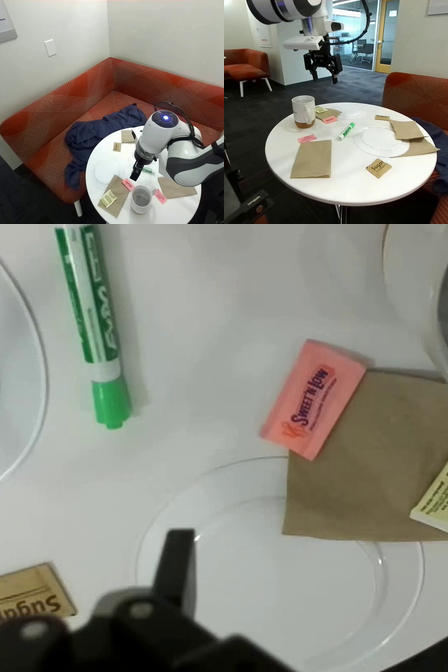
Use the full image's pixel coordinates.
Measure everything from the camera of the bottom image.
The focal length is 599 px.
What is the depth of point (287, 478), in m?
0.353
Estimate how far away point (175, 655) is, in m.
0.098
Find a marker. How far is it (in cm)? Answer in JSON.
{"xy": [91, 293], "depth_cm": 28.6}
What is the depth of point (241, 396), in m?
0.328
